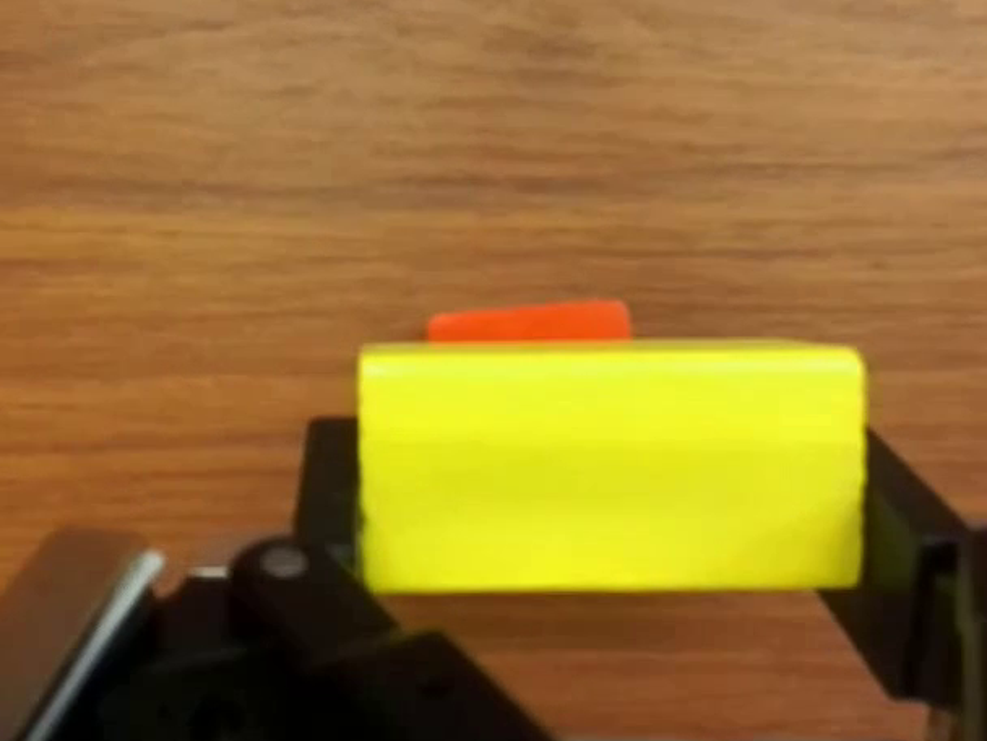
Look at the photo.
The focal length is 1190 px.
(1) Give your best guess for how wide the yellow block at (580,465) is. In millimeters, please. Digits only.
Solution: 30
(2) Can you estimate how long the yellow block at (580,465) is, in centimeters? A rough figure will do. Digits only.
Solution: 6
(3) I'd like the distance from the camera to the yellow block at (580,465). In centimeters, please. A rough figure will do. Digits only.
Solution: 14
